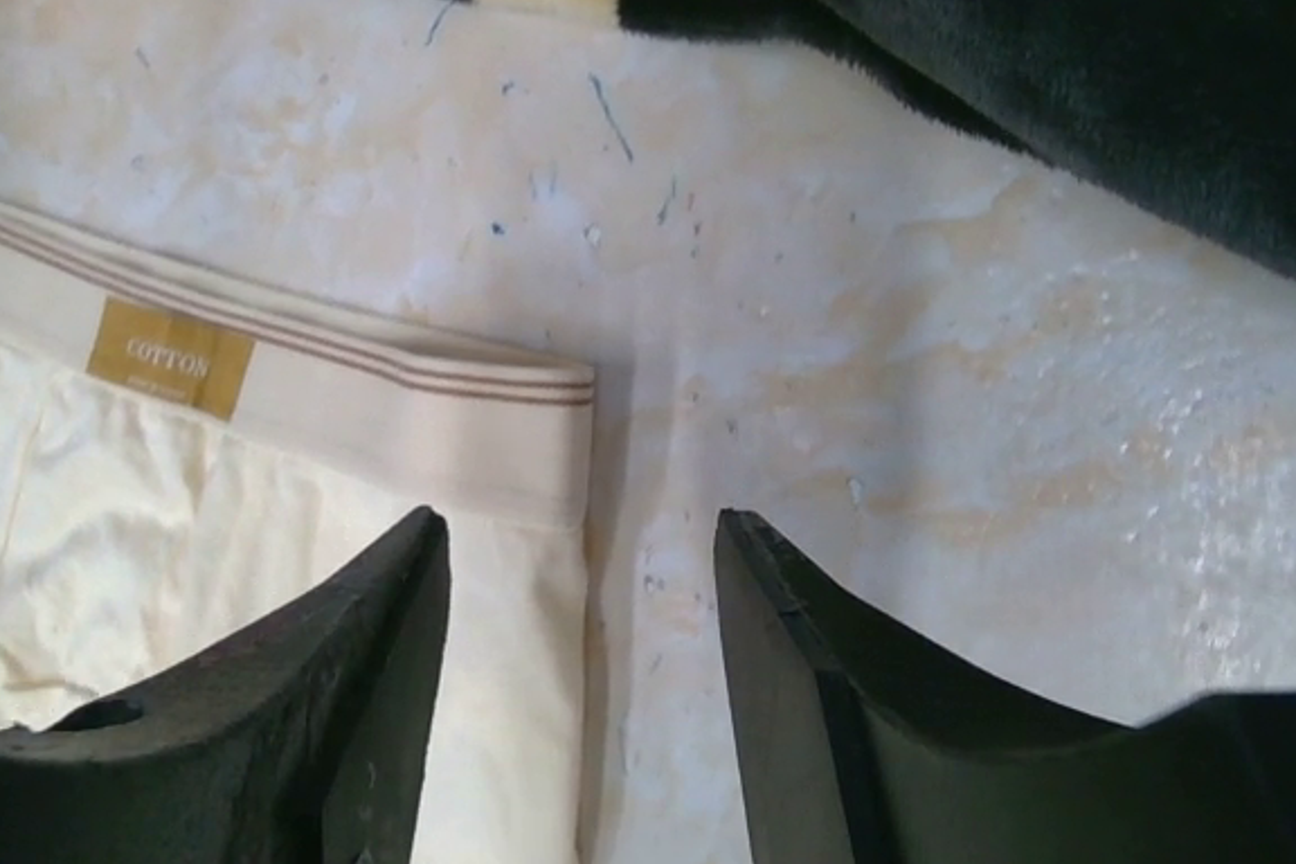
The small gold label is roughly 1.0 inches across.
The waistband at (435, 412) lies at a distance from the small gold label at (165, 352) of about 3.7 inches.
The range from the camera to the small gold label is 11.0 inches.
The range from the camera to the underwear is 11.5 inches.
